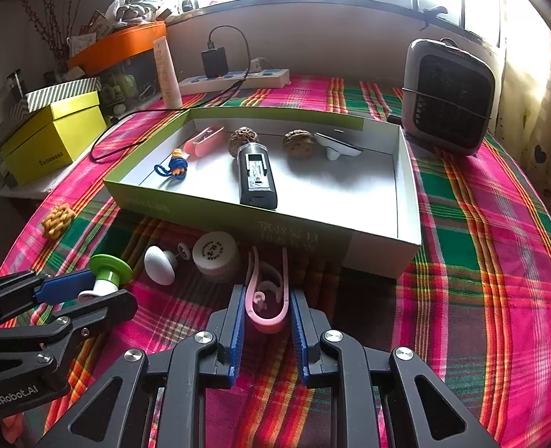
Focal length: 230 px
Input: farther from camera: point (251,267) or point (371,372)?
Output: point (251,267)
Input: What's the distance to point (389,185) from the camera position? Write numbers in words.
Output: one hundred eighty-four millimetres
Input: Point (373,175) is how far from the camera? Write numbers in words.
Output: one hundred ninety-three millimetres
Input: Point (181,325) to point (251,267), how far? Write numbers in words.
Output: fifty-five millimetres
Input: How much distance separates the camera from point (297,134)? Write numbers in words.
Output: two hundred one millimetres
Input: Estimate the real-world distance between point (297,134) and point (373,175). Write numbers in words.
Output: seventy-seven millimetres
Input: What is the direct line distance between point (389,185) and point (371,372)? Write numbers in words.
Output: one hundred sixty-one millimetres
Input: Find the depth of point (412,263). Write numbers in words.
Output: one hundred thirty-five millimetres
